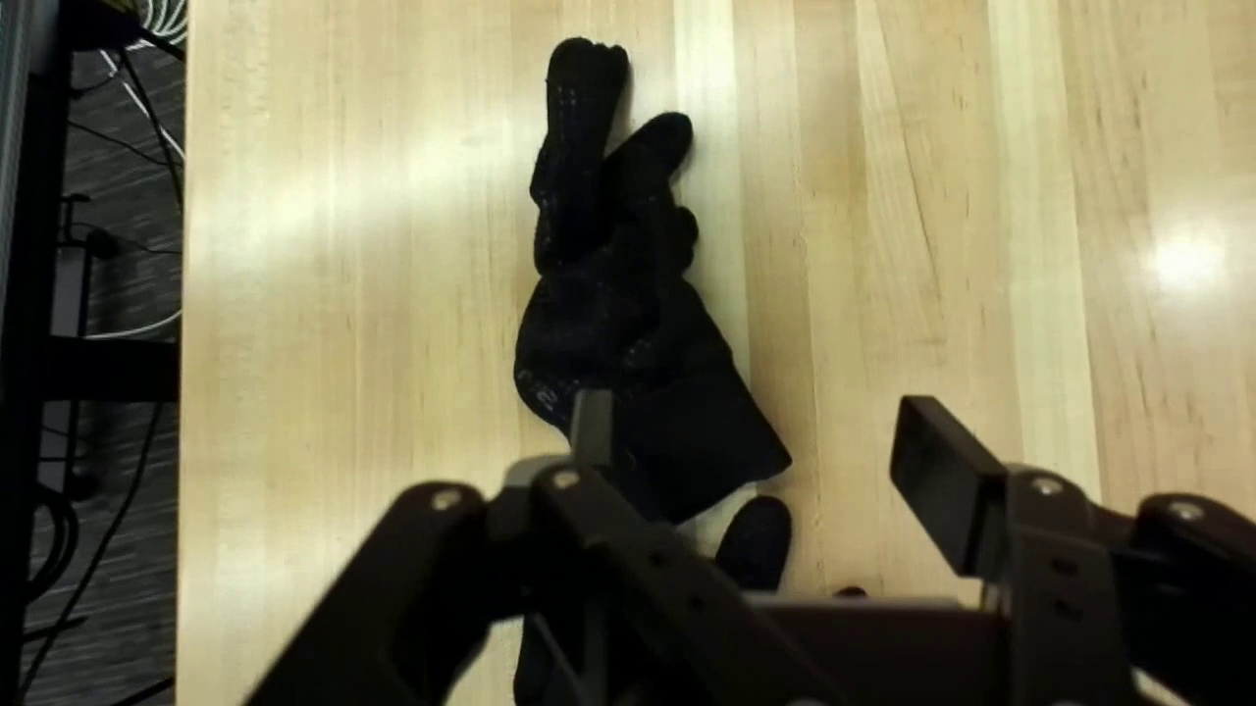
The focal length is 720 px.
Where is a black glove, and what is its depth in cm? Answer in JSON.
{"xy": [621, 336], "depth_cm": 29.6}
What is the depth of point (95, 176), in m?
1.554
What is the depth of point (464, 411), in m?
0.337
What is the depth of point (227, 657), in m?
0.355
